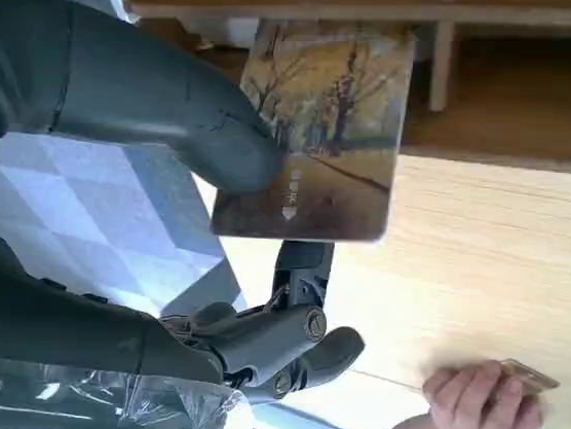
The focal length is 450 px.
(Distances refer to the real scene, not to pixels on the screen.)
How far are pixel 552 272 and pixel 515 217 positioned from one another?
0.059m

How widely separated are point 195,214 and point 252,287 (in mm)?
1328

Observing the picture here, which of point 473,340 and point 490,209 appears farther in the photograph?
point 473,340

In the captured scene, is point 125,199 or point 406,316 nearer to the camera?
point 406,316

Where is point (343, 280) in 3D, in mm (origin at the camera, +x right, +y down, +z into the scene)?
(56, 64, 433)

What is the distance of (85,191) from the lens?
204.8 centimetres

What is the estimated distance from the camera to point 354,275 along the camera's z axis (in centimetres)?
41.8

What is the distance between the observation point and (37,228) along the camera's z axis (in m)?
2.597

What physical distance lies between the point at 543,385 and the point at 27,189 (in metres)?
2.455

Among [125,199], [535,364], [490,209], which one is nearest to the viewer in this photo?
[490,209]

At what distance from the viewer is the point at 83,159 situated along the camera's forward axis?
1853 millimetres

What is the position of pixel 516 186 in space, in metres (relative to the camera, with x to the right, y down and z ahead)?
(0.140, -0.017, 0.271)

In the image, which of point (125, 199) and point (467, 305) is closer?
point (467, 305)

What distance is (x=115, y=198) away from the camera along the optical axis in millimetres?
1979

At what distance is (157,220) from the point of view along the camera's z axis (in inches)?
77.26

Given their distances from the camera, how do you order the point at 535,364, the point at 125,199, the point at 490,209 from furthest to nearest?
the point at 125,199 > the point at 535,364 > the point at 490,209

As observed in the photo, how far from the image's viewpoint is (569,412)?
1.433ft

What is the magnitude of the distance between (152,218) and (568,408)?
5.826ft

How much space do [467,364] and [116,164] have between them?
63.83 inches

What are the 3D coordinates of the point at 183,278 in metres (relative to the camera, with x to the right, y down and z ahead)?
(-0.531, 0.331, 2.294)

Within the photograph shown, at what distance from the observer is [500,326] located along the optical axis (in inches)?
15.15

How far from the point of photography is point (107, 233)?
2264mm

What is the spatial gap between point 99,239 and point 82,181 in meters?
0.481
